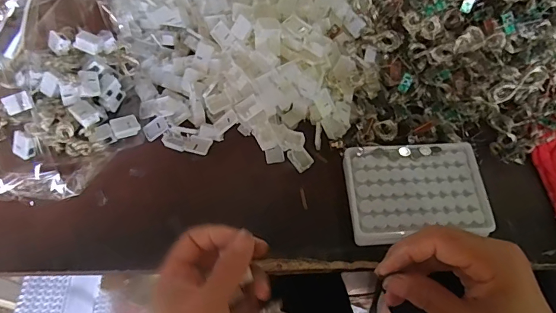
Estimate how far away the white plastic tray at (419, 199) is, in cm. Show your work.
Edges: (346, 191), (487, 192)
Real size ≈ 13.8 cm
Size in the image = √((487 - 346)² + (192 - 191)²) = 141 px
Focal length ≈ 410 px
Depth = focal length · real size / size in the image = 410 · 13.8 / 141 = 40.1 cm
